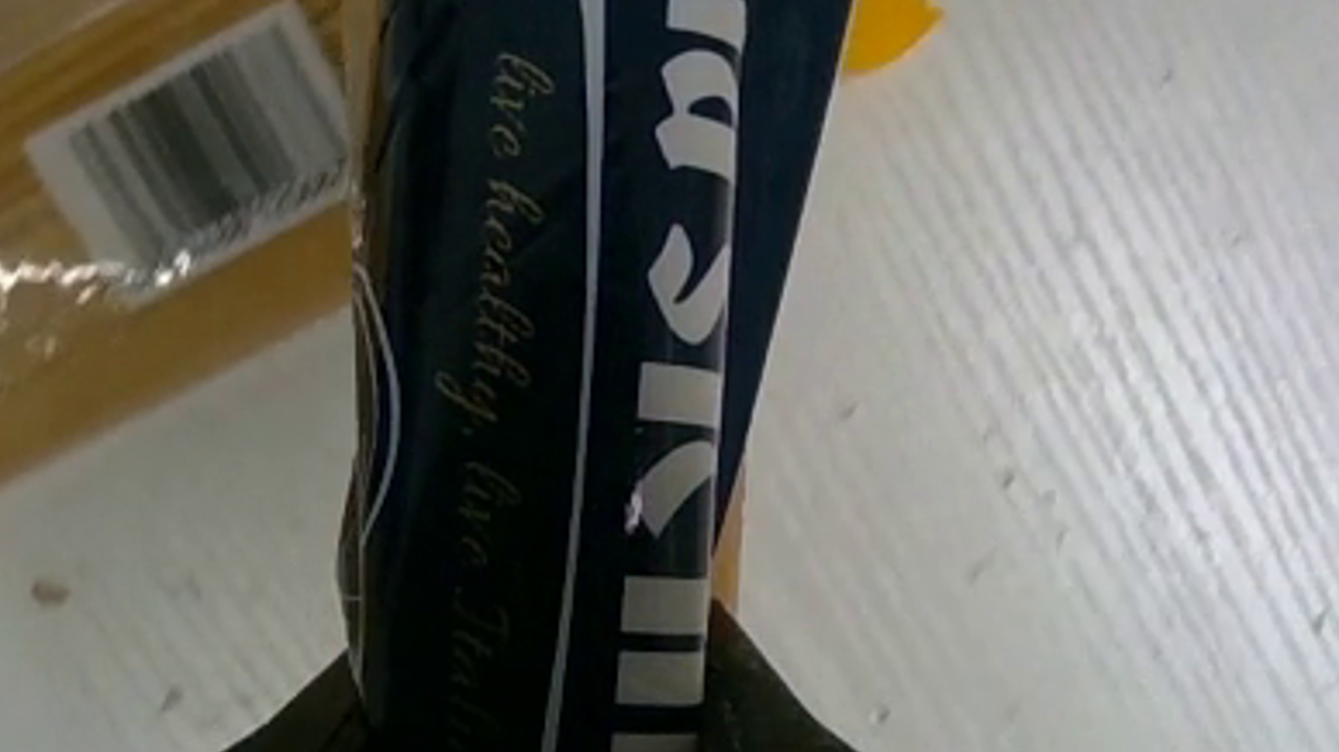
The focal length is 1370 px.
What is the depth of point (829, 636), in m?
0.198
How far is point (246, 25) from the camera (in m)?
0.165
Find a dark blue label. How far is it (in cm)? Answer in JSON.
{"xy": [550, 181], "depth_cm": 10.3}
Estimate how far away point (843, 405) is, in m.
0.194
